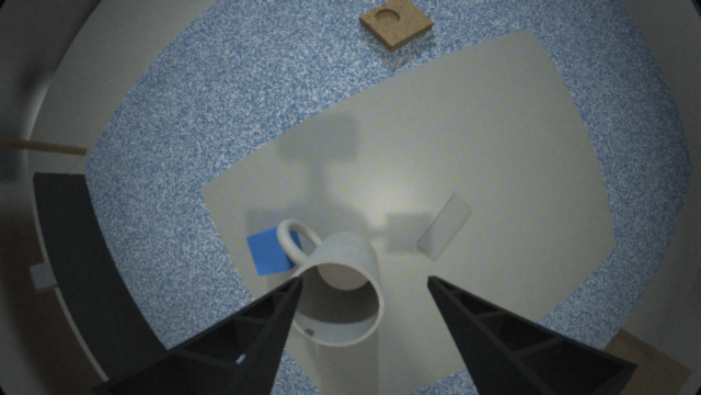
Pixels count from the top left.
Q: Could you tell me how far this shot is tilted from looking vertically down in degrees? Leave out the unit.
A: 4
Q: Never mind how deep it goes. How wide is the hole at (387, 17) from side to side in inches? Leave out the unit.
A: 1
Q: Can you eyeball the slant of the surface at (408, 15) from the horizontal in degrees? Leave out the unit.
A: 0
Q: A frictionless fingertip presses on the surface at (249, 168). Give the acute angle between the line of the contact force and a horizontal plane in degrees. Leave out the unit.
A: 90
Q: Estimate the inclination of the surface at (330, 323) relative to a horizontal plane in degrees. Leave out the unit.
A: 90
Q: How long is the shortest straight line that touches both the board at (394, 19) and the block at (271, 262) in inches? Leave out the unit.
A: 9
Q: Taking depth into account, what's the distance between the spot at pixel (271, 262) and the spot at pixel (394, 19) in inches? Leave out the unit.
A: 12
